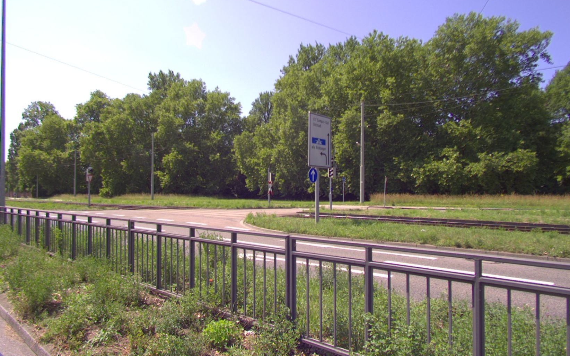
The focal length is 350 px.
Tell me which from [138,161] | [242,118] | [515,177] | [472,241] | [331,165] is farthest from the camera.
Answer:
[242,118]

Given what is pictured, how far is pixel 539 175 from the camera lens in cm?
4016

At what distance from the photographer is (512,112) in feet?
136

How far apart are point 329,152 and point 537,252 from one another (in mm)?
7687

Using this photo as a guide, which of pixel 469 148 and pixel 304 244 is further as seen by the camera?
pixel 469 148

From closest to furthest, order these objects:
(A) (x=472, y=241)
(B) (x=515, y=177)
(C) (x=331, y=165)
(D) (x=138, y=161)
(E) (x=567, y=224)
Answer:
(A) (x=472, y=241) → (C) (x=331, y=165) → (E) (x=567, y=224) → (B) (x=515, y=177) → (D) (x=138, y=161)

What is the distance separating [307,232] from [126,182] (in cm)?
6251

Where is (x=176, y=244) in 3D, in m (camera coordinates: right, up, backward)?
(-3.21, -1.91, -9.98)

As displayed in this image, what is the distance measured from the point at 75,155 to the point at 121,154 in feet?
35.1

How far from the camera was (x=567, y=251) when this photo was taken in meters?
8.37

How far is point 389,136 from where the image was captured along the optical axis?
142ft

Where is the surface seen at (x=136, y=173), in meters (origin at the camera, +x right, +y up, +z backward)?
(-28.17, 0.88, -63.76)

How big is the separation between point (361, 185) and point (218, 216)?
83.8ft

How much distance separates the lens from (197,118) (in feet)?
223

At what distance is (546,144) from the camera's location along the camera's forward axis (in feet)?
139

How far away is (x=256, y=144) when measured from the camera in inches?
2120

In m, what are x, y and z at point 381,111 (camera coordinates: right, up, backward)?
(11.64, 7.83, -42.85)

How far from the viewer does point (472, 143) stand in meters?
40.0

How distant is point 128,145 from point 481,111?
58.3 meters

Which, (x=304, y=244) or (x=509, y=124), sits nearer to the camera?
(x=304, y=244)

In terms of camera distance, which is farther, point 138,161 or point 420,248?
point 138,161

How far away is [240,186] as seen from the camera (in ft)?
225

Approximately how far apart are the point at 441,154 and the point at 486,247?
33.3m
